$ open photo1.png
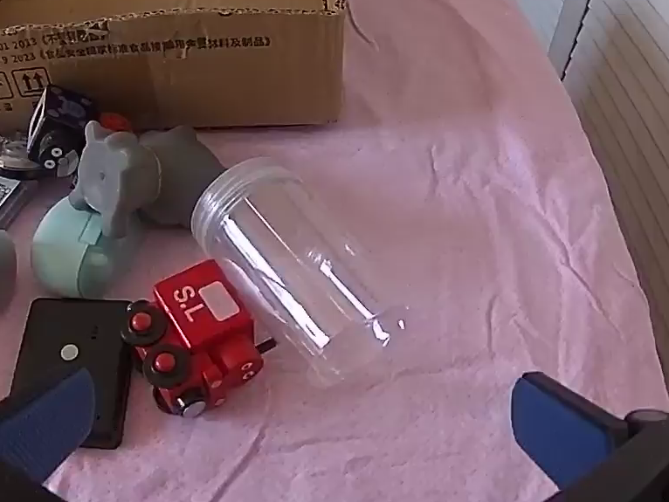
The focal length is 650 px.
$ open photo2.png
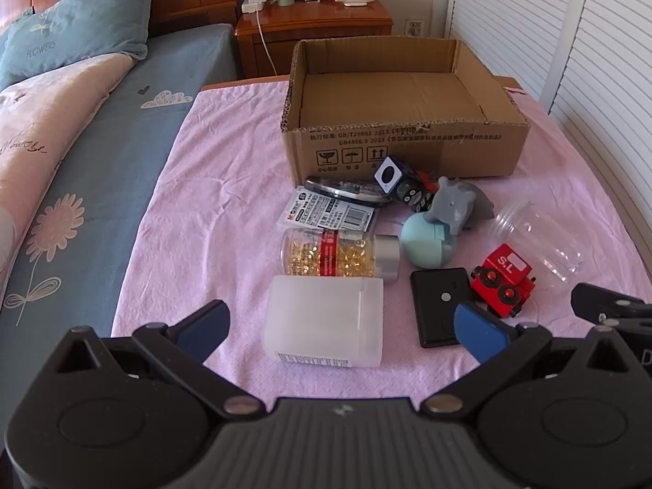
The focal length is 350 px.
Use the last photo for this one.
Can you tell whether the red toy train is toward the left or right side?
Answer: right
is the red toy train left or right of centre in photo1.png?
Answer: left
